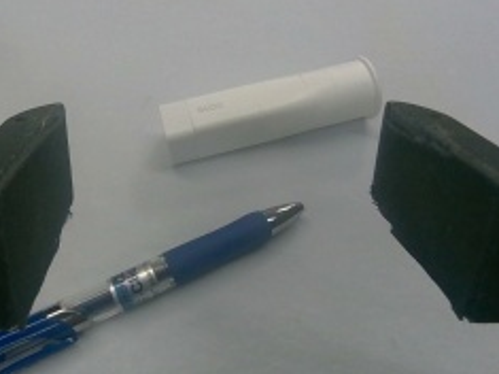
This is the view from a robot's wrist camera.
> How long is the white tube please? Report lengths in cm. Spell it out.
eight centimetres
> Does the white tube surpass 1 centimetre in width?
yep
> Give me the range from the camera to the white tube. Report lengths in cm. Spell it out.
eighteen centimetres
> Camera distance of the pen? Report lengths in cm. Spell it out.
fourteen centimetres
